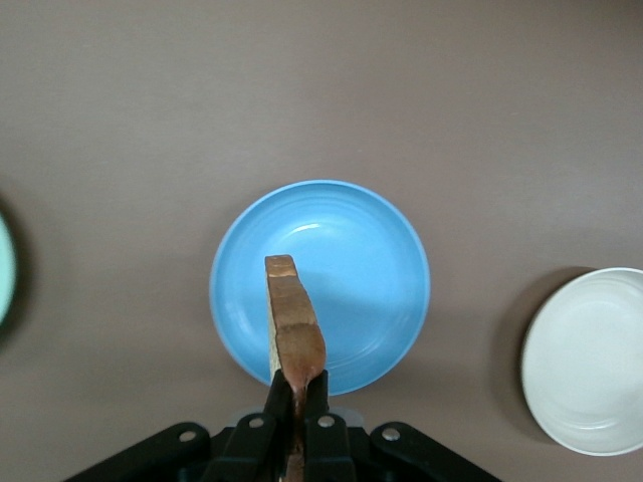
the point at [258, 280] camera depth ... 0.36 m
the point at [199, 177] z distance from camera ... 0.36 m
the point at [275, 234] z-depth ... 0.36 m
